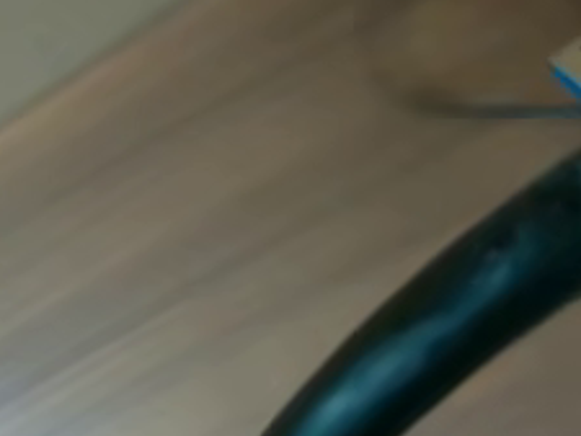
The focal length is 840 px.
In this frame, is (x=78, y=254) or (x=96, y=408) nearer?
(x=96, y=408)

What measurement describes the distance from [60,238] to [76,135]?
0.089 m

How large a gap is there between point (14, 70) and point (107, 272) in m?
0.186

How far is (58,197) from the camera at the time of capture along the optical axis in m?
0.649

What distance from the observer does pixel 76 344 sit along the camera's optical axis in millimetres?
594

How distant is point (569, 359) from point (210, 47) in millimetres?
346

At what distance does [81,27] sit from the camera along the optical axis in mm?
656

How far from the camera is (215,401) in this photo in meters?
0.546

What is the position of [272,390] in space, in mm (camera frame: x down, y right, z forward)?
(111, -13, 537)

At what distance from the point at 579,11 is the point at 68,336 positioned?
0.412m

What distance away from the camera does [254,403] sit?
0.538m

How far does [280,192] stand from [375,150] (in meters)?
0.070

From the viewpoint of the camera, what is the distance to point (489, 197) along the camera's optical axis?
54.3cm

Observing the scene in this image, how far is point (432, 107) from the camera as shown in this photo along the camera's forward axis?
0.579 meters

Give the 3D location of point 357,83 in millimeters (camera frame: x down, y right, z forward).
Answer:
(-94, 45, 603)

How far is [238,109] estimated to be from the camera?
627mm

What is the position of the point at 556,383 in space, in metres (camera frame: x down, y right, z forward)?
(0.093, 0.147, 0.489)

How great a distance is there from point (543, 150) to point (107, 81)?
340 mm

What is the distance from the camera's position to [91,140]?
0.659 meters
